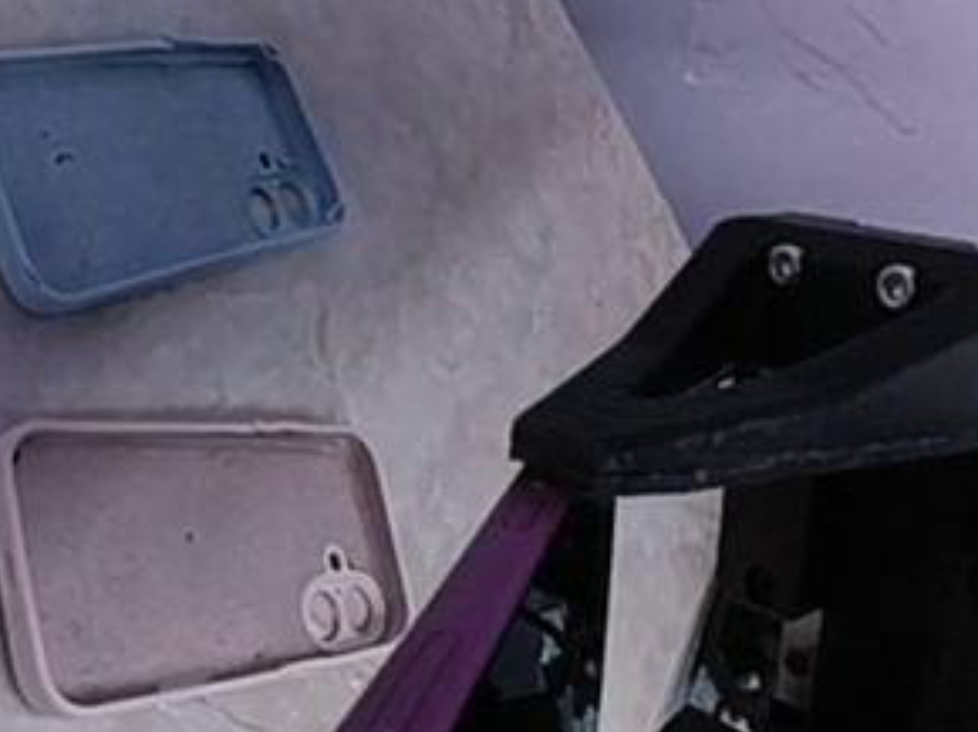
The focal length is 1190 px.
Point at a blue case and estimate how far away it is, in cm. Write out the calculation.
Pixel: (139, 166)
Opposite edges: (108, 44), (181, 283)
Size in pixels = sqrt((181 - 108)^2 + (283 - 44)^2) = 250 px
True size ≈ 8.0 cm
Depth = focal length * true size / size in pixels = 1190 * 8.0 / 250 = 38.1 cm
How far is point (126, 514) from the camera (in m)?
0.31
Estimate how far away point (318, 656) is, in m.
0.35
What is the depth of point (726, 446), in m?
0.13
